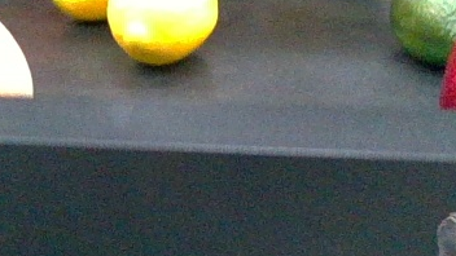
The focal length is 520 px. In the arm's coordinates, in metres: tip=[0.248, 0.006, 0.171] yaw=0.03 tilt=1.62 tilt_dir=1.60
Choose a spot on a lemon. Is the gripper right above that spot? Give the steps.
Lemon: at (162, 5)
Going straight down, the gripper lands: below the picture
Offset right in the picture ≈ -0.015 m
Offset up in the picture ≈ 0.239 m
Picture right, in the arm's axes = (cos(yaw), sin(yaw)) = (cos(0.03), sin(0.03)) = (1.000, 0.030)
Picture up, in the arm's axes = (-sin(yaw), cos(yaw)) = (-0.030, 1.000)
Move = offset right × picture right + offset up × picture up = -0.015 × (1.000, 0.030) + 0.239 × (-0.030, 1.000) = (-0.022, 0.239) m
Goal = tip + move = (0.248, 0.006) + (-0.022, 0.239) = (0.226, 0.245) m
Length of the move = √((-0.022)² + 0.239²) = 0.240 m
Lined up (within 0.02 m)? 0.240 ≥ 0.02, so no
